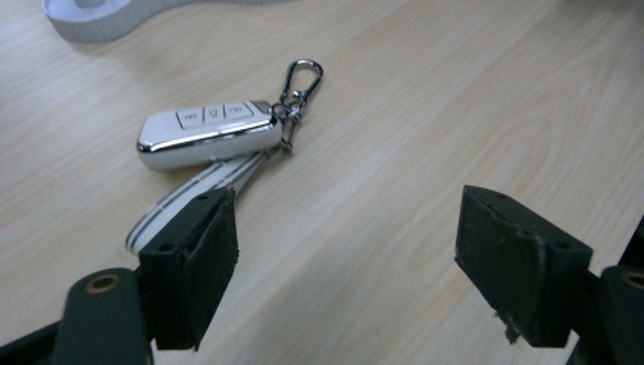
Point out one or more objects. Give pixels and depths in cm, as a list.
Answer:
- key fob (207, 133): 15.2 cm

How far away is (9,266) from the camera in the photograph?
142mm

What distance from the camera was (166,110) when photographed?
190mm

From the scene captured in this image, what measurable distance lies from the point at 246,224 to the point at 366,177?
0.064 meters

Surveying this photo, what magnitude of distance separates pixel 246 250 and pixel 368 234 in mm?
56

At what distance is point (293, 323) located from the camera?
5.26 inches

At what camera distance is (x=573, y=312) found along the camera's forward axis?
0.213ft

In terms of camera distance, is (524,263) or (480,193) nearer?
(524,263)

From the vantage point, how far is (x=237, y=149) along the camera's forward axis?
15.7 cm

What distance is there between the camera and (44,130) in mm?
180

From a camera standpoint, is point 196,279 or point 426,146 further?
point 426,146

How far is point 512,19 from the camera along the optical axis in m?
0.244

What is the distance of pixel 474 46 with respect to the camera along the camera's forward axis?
0.742 feet

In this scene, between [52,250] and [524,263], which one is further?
[52,250]

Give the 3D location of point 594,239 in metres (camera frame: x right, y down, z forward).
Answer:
(0.130, 0.027, 0.156)

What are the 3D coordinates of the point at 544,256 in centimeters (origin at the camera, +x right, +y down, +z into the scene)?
(4.4, 1.5, 6.5)

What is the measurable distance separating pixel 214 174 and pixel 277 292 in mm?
61

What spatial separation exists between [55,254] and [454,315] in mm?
176
